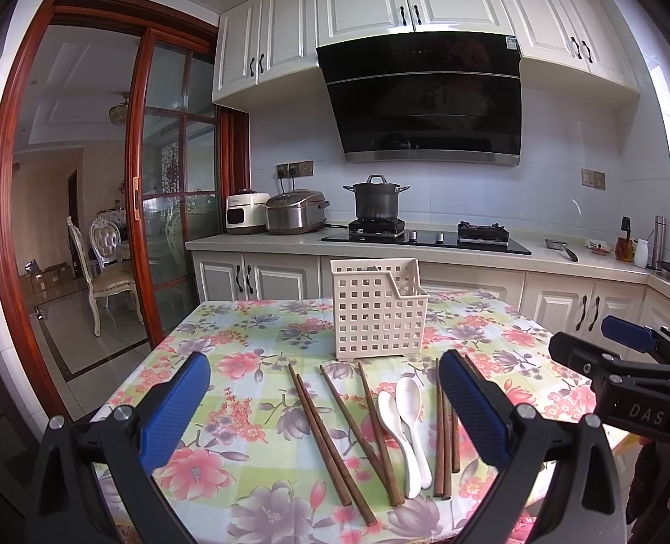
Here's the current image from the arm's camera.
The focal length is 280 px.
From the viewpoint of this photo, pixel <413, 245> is 95.4 cm away.
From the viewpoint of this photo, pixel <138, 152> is 104.7 cm away.
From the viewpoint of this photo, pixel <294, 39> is 104.3 cm away.
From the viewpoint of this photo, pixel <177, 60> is 114.0 cm away.
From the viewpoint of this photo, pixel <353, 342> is 42.2 cm away.
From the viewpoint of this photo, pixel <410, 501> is 18.4 cm away.
